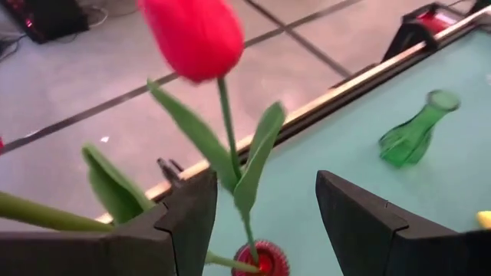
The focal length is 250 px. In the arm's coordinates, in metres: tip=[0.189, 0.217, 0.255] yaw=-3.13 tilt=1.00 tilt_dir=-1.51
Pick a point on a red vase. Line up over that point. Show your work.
Red vase: pixel (273, 261)
Where the gripper would land: (270, 261)
Offset right in the picture ≈ 0.003 m
Offset up in the picture ≈ 0.000 m
Picture right, in the arm's axes = (cos(yaw), sin(yaw)) = (cos(-3.13), sin(-3.13)) = (-1.000, -0.012)
Picture up, in the arm's axes = (-sin(yaw), cos(yaw)) = (0.012, -1.000)
Move = offset right × picture right + offset up × picture up = 0.003 × (-1.000, -0.012) + 0.000 × (0.012, -1.000) = (-0.003, 0.000) m
New position = tip + move = (0.189, 0.217) + (-0.003, 0.000) = (0.186, 0.217) m
Distance to move = √((-0.003)² + 0.000²) = 0.003 m
Already lined up (within 0.02 m)? 0.003 < 0.02, so yes
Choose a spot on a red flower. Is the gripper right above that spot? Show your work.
Red flower: pixel (195, 27)
Where the gripper would land: (270, 261)
Offset right in the picture ≈ -0.026 m
Offset up in the picture ≈ 0.039 m
Picture right, in the arm's axes = (cos(yaw), sin(yaw)) = (cos(-3.13), sin(-3.13)) = (-1.000, -0.012)
Picture up, in the arm's axes = (-sin(yaw), cos(yaw)) = (0.012, -1.000)
Move = offset right × picture right + offset up × picture up = -0.026 × (-1.000, -0.012) + 0.039 × (0.012, -1.000) = (0.026, -0.039) m
New position = tip + move = (0.189, 0.217) + (0.026, -0.039) = (0.215, 0.178) m
Distance to move = √(0.026² + (-0.039)²) = 0.047 m
Lined up (within 0.02 m)? 0.047 ≥ 0.02, so no
